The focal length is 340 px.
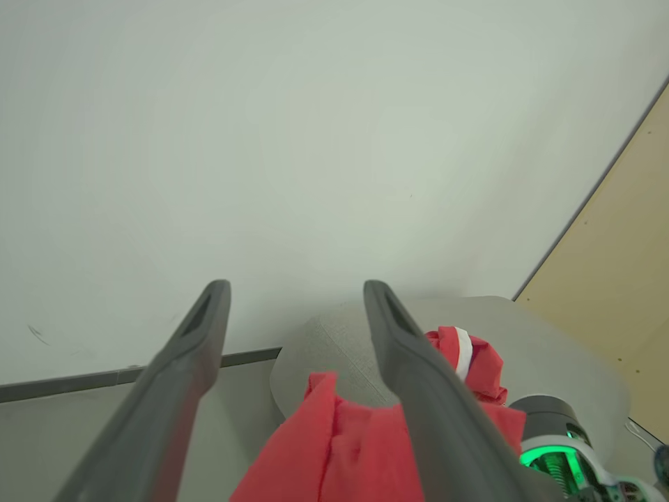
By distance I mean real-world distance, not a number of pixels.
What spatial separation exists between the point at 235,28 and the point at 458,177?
82.1 centimetres

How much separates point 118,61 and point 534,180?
4.927 feet

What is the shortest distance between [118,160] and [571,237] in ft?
7.08

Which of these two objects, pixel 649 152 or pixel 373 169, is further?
pixel 649 152

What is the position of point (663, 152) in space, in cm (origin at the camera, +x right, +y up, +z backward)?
(152.9, 45.9, -164.2)

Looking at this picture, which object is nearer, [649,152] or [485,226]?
[485,226]

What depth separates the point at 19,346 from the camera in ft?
2.00

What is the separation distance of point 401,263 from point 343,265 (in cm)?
26.8

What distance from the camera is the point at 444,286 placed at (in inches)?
58.71

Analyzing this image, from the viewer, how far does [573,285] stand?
194.6 centimetres

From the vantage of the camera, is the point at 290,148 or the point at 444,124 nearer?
the point at 290,148

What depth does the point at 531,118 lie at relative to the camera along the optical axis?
3.973ft

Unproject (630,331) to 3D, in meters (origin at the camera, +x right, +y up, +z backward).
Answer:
(1.511, -0.412, -1.779)

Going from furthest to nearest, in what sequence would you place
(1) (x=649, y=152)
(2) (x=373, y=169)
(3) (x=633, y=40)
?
(1) (x=649, y=152)
(3) (x=633, y=40)
(2) (x=373, y=169)

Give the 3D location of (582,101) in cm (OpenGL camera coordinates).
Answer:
(94.2, 56.7, -135.2)

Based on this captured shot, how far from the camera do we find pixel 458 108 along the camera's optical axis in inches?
38.83

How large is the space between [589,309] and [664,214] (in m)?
0.57

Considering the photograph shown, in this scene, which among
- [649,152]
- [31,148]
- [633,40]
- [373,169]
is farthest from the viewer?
[649,152]

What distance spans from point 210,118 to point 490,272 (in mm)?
1495

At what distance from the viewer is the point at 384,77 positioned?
796 millimetres

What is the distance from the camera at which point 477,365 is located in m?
0.58

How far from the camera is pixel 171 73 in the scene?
56.0cm

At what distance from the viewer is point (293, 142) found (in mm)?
749
